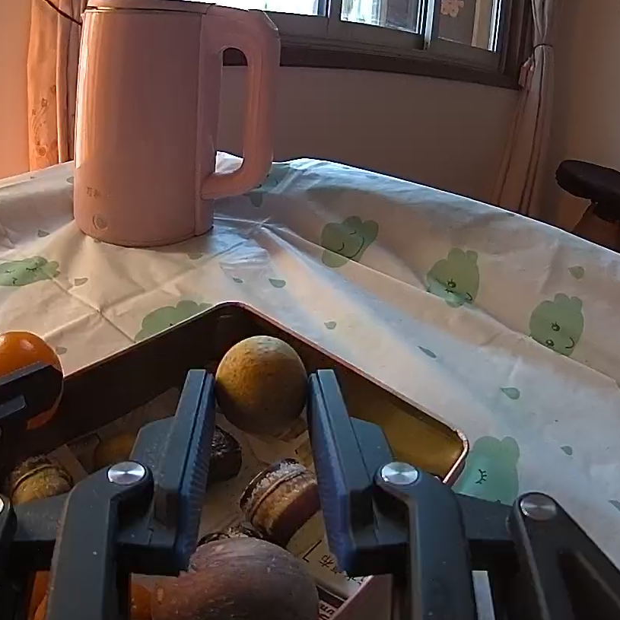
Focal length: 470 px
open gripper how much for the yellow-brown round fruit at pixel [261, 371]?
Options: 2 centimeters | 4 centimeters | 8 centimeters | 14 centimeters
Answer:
2 centimeters
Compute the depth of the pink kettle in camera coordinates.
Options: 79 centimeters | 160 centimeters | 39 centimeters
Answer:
39 centimeters
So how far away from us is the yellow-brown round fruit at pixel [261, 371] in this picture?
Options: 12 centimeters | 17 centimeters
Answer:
12 centimeters
